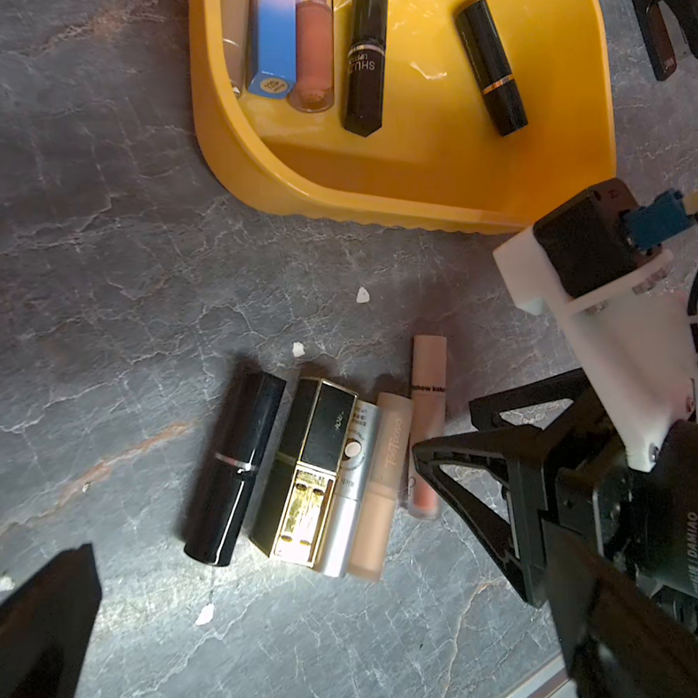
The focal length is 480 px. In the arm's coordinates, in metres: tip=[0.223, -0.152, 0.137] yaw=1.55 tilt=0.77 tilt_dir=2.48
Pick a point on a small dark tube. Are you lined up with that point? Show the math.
Small dark tube: at (217, 516)
Spot straight below the gripper: (171, 458)
Error right in the picture ≈ 0.016 m
Error up in the picture ≈ -0.022 m
Picture right, in the arm's axes = (cos(yaw), sin(yaw)) = (cos(1.55), sin(1.55)) = (0.021, 1.000)
Picture up, in the arm's axes = (-sin(yaw), cos(yaw)) = (-1.000, 0.021)
Move = error right × picture right + error up × picture up = 0.016 × (0.021, 1.000) + (-0.022) × (-1.000, 0.021) = (0.022, 0.016) m
Goal = tip + move = (0.223, -0.152) + (0.022, 0.016) = (0.245, -0.136) m
Distance to move = √(0.022² + 0.016²) = 0.027 m
Lined up (within 0.02 m)? 0.027 ≥ 0.02, so no
